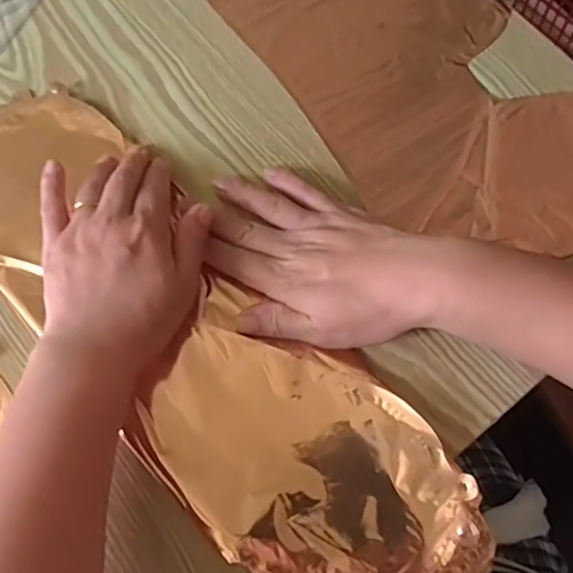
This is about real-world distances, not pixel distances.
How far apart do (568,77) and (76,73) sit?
358mm

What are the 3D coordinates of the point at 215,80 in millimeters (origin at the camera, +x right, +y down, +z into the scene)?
(-51, -149, 444)

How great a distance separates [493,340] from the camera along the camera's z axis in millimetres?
330

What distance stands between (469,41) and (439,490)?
322mm

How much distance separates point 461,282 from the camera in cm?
32.5

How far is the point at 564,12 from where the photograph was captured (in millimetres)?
865

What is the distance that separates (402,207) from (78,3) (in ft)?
0.947

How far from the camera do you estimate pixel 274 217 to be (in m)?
0.386

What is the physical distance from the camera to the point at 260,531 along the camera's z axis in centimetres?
34.0

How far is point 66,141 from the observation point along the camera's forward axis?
0.418 meters

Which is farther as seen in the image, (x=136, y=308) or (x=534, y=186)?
(x=534, y=186)

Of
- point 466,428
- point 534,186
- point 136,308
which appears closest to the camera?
point 136,308

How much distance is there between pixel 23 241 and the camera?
1.293 ft

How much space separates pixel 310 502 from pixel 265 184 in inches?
8.04

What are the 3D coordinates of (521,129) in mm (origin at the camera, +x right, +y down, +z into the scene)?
(164, -109, 428)

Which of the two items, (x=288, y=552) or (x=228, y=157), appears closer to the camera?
(x=288, y=552)

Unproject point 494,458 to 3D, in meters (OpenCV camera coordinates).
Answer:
(0.198, 0.164, 0.576)

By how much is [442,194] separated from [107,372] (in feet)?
0.826

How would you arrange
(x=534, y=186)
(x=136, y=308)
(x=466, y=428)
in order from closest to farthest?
(x=136, y=308), (x=466, y=428), (x=534, y=186)

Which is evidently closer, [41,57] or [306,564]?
[306,564]

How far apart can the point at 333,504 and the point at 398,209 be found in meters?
0.198

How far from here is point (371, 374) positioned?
0.364m

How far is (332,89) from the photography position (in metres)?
0.447
